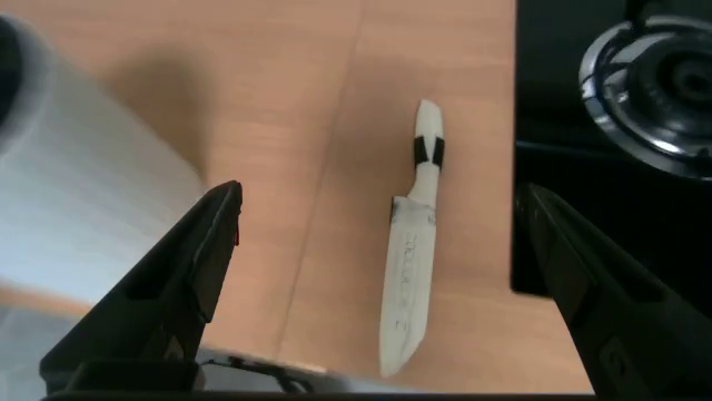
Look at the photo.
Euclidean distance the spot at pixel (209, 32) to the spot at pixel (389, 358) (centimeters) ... 46.4
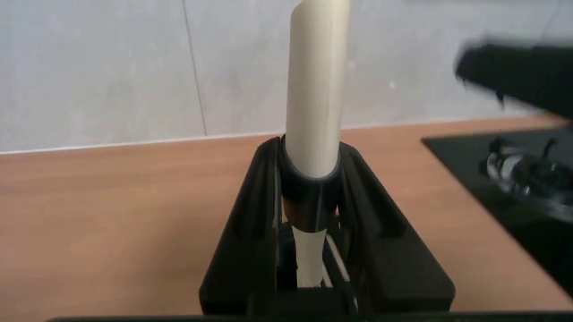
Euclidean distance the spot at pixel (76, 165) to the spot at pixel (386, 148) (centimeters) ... 61.7
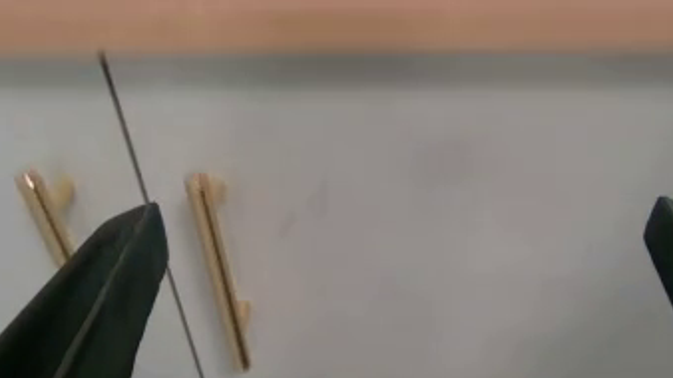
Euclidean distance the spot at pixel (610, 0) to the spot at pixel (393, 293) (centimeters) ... 19.8
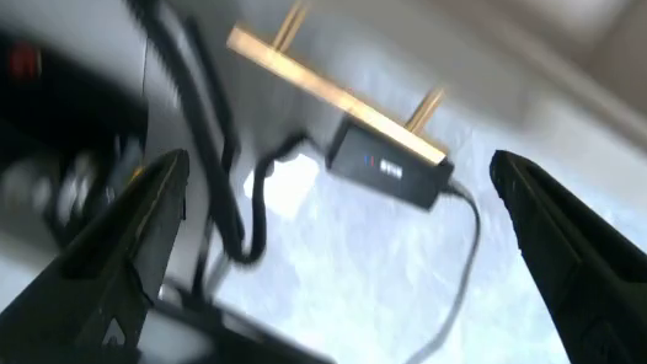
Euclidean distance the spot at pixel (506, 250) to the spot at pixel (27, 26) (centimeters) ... 93.2
